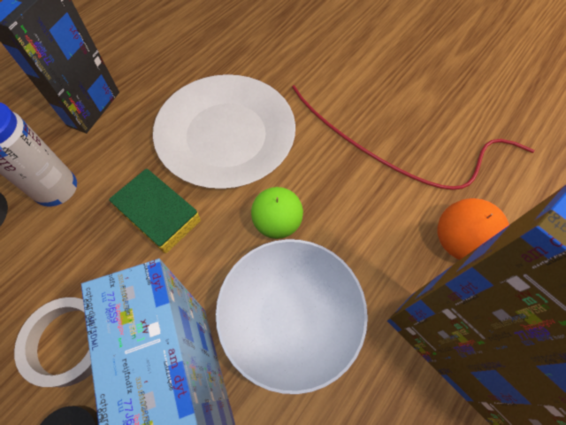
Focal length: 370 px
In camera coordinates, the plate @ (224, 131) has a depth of 586 mm.
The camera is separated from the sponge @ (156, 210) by 491 mm.
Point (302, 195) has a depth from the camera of 542 mm.
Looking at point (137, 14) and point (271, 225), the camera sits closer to point (271, 225).
